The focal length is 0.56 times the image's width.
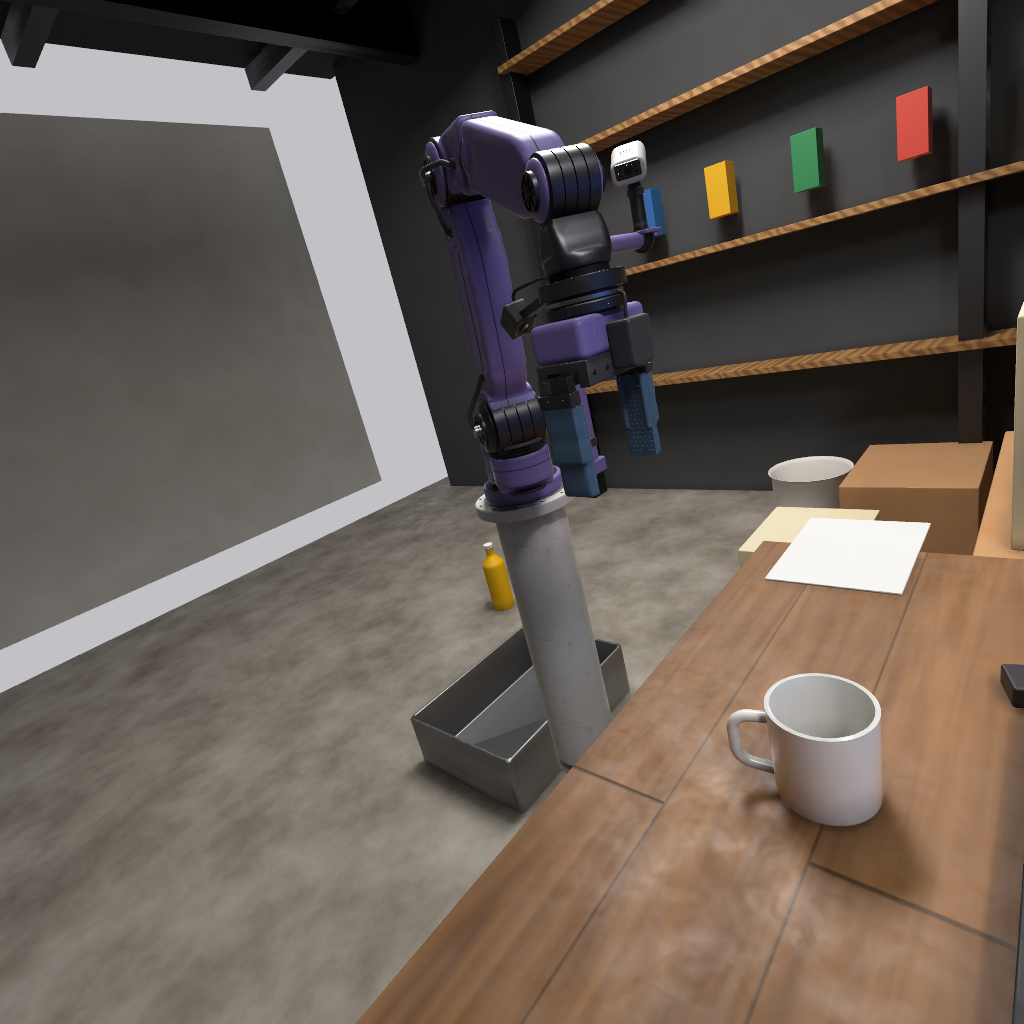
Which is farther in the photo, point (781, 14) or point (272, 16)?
point (272, 16)

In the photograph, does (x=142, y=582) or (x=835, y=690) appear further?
(x=142, y=582)

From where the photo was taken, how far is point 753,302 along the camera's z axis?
2994mm

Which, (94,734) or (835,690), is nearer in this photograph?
(835,690)

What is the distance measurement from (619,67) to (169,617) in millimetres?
4013

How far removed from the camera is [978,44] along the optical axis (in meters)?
2.04

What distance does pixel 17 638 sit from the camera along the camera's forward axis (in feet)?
12.93

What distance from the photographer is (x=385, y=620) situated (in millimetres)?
2924

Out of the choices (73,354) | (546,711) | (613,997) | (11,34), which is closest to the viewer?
(613,997)

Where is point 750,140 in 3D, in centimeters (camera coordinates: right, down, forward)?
(110.2, -171.7, 273.2)

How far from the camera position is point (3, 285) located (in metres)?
3.82

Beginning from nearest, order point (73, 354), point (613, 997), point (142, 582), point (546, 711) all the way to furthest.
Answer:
1. point (613, 997)
2. point (546, 711)
3. point (73, 354)
4. point (142, 582)

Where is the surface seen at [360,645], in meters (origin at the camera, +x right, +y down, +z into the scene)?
(-0.701, 0.618, 2.737)

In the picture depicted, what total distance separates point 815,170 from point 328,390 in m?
4.29

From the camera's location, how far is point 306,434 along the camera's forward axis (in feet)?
17.70

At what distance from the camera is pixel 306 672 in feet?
8.59

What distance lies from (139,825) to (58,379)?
11.278ft

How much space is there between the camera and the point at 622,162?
1095mm

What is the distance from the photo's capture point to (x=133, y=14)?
260.8cm

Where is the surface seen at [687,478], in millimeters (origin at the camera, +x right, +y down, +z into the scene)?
(1076, -205, 3624)

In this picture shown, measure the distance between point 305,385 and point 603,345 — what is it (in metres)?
5.39

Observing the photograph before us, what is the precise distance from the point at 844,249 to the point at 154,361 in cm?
457.3

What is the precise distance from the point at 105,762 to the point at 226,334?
11.776 ft
